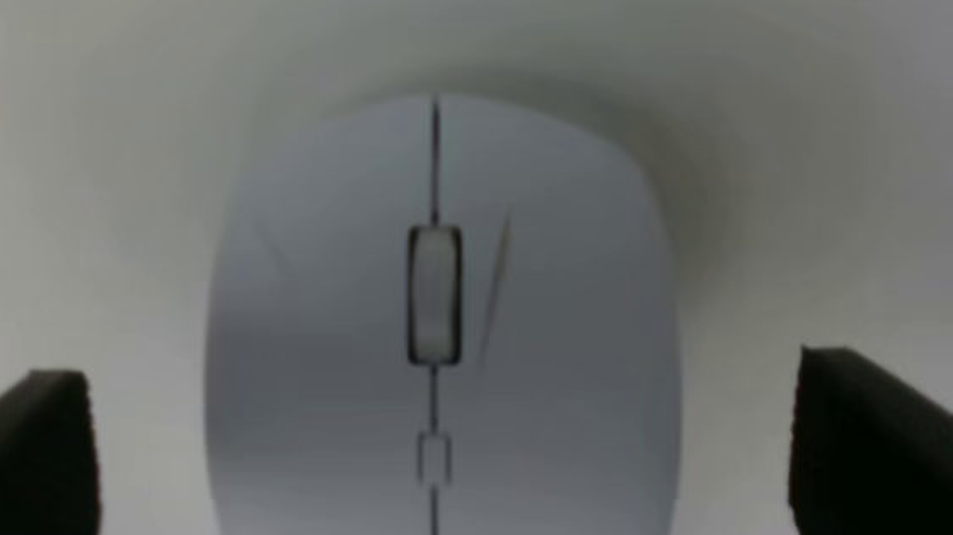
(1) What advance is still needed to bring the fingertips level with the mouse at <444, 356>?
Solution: 10 millimetres
